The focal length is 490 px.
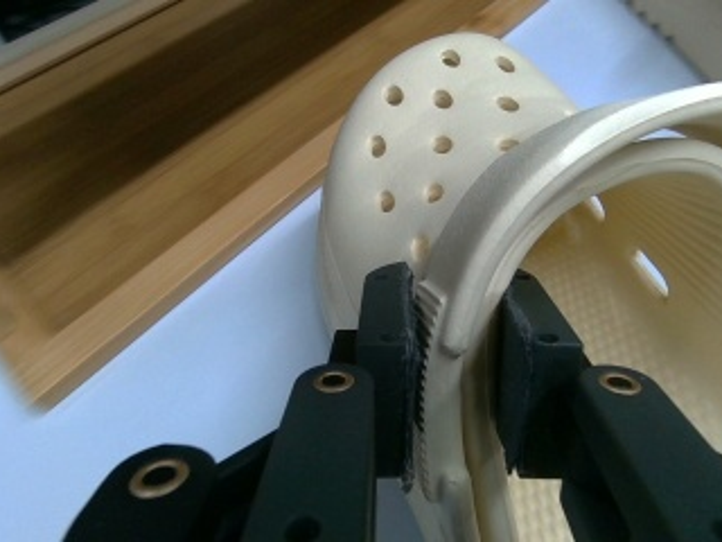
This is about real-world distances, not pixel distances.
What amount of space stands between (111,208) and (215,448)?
0.134m

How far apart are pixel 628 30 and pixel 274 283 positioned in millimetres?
274

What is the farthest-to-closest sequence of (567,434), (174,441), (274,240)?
(274,240)
(174,441)
(567,434)

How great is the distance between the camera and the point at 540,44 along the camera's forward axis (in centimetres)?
29.9

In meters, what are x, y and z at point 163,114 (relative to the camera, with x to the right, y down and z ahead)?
(-0.111, -0.089, 0.289)

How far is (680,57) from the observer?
27.8 cm

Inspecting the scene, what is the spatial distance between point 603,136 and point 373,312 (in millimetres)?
50

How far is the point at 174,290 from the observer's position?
21.6 cm

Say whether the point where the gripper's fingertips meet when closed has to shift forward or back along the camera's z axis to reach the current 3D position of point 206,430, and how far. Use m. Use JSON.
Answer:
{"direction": "forward", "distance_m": 0.076}

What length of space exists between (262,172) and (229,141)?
0.110 ft

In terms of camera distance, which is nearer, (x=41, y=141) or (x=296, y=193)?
(x=296, y=193)

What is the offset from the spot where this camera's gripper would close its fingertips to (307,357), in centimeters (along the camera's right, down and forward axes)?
(-4.0, 2.7, 8.7)

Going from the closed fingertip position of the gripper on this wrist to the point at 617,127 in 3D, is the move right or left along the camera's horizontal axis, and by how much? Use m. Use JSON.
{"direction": "right", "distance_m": 0.024}

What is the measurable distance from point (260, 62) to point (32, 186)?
0.143 m

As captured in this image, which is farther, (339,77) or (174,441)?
(339,77)

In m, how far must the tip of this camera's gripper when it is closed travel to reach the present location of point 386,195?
0.047

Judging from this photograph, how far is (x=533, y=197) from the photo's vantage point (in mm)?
80

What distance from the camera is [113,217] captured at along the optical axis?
24.6 centimetres

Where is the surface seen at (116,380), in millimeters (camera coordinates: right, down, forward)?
(-97, 44, 203)

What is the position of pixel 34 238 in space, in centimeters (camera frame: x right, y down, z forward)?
(-15.3, -1.5, 24.4)

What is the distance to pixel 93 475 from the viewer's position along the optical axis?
0.184 meters

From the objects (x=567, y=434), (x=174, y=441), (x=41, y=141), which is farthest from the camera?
(x=41, y=141)

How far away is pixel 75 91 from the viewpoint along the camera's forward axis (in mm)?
310

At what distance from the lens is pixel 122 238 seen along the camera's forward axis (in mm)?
238

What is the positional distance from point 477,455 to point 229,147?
0.735 feet

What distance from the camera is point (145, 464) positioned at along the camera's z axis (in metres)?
0.061
